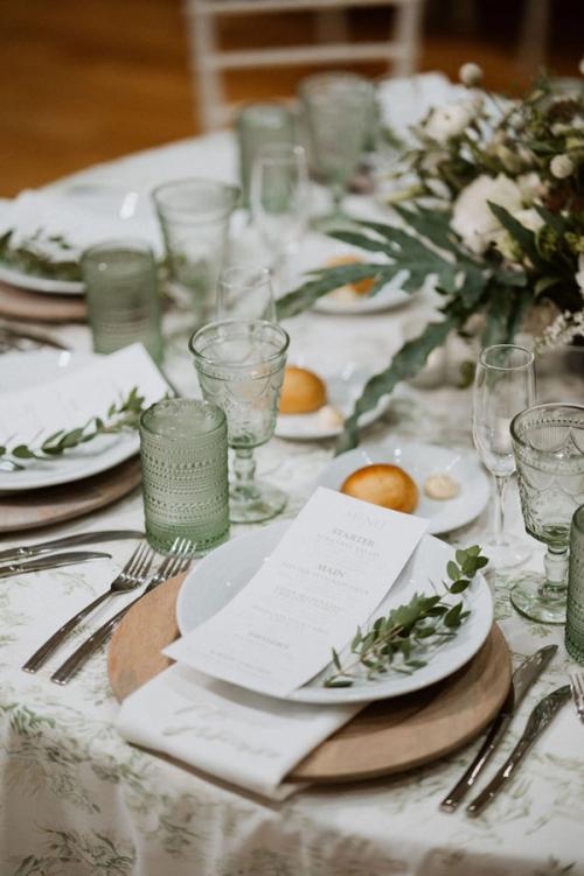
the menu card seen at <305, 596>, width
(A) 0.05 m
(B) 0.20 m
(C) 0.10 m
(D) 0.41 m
(C)
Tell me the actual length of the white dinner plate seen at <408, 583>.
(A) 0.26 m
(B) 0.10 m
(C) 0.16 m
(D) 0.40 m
(A)
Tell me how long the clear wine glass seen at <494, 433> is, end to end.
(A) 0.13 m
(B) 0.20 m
(B)
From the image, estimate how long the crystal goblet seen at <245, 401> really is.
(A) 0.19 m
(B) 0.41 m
(A)
